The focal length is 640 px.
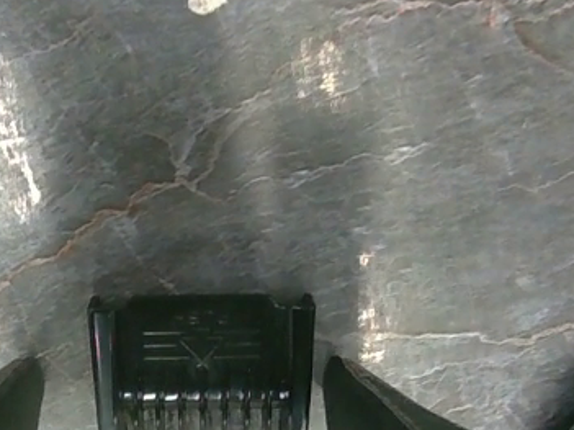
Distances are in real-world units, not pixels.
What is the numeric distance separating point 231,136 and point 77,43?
36 mm

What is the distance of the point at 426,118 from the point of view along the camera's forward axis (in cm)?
13.9

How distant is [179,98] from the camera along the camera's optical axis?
0.432 ft

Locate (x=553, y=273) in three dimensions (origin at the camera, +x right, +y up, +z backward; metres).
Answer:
(0.059, -0.014, -0.152)

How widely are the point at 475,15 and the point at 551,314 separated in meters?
0.069

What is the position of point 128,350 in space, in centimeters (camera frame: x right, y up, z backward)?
(-3.4, -2.9, -13.4)

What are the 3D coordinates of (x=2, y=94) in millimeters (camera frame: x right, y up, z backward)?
(-58, 25, -127)

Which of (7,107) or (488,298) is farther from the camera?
(488,298)

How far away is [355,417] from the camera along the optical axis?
0.399 feet

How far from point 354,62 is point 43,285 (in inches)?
3.22

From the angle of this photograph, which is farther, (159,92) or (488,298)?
(488,298)

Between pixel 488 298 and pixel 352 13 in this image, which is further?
pixel 488 298

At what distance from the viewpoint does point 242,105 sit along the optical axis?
0.134m

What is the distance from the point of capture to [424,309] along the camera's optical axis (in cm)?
15.1

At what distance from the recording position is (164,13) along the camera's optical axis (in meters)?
0.127

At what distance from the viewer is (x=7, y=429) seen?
109 millimetres

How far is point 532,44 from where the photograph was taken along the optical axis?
13.8 cm

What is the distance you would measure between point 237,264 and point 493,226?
0.056 m

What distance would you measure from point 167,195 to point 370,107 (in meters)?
0.046

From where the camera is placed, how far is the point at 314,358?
15.1 cm

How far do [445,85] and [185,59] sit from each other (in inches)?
2.07
